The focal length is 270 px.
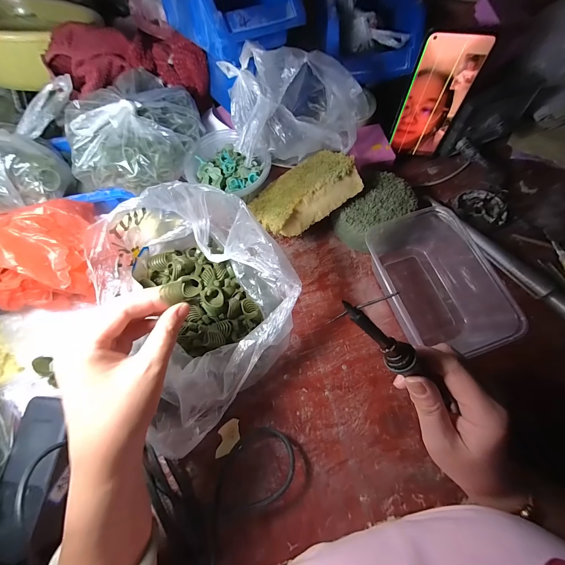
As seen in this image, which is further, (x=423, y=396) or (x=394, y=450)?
(x=394, y=450)

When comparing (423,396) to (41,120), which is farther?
(41,120)

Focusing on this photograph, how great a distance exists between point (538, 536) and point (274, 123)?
44.2cm

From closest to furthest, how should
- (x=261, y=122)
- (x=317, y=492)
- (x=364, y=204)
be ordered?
(x=317, y=492)
(x=261, y=122)
(x=364, y=204)

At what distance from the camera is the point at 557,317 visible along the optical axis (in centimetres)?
32.9

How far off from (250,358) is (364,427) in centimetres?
15.5

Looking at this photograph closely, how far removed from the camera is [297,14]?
0.326 meters

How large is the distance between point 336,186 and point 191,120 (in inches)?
8.72

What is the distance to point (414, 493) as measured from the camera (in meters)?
0.281

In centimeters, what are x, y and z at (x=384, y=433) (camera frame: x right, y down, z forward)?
(11.3, 16.7, 30.1)

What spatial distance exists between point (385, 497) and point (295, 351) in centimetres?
17.3

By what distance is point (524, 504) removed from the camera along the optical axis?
221mm

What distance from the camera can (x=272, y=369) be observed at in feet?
1.088

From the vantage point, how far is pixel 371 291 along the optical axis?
1.171 ft

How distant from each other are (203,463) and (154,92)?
455 mm

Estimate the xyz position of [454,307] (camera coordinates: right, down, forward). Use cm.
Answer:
(21.6, 3.2, 34.4)

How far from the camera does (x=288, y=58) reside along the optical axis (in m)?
0.287

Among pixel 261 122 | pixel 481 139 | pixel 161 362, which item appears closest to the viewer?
pixel 161 362

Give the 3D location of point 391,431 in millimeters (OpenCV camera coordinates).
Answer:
(120, 165, 301)

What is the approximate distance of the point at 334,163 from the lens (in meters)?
0.339

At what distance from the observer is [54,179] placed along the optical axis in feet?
1.036

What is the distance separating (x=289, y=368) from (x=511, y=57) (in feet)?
1.462
